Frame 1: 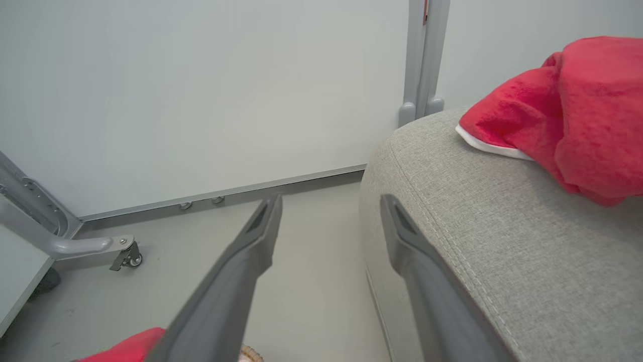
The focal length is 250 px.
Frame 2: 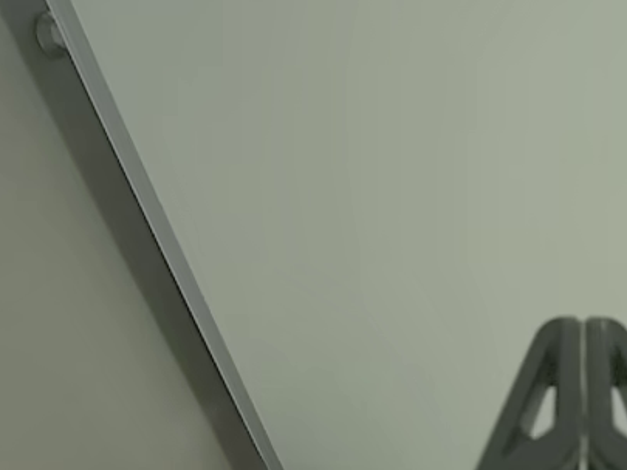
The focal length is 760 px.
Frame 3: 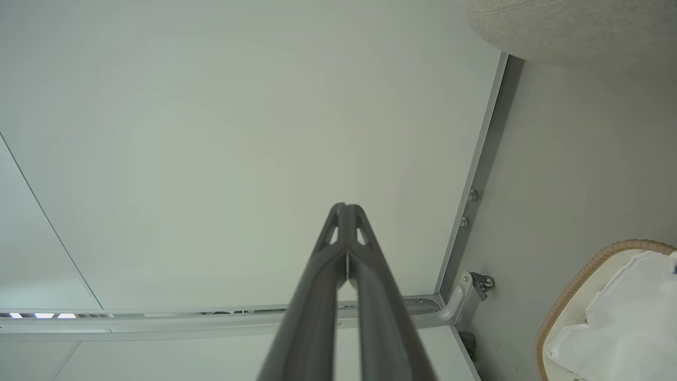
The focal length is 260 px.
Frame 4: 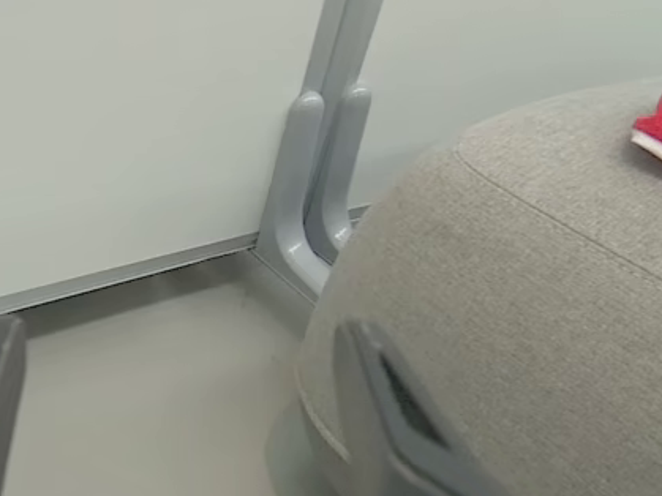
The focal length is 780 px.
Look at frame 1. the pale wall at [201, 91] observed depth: 50cm
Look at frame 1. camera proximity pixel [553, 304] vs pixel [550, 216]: Pixel [553, 304]
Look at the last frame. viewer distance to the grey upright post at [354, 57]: 78cm
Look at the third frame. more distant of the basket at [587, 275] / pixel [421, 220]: Pixel [421, 220]
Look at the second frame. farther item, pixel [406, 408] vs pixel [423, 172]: Pixel [406, 408]
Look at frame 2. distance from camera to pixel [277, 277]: 74cm
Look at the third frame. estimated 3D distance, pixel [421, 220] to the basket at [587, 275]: 45cm
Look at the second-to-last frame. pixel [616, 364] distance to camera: 34cm
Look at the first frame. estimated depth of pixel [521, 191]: 19cm
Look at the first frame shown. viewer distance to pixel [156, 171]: 61cm
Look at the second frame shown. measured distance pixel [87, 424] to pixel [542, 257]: 44cm
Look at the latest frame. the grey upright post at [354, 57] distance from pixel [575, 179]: 36cm
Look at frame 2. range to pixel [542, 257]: 62cm
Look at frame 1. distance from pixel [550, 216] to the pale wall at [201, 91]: 57cm
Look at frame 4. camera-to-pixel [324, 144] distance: 82cm
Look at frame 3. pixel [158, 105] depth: 55cm
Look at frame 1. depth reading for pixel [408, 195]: 25cm
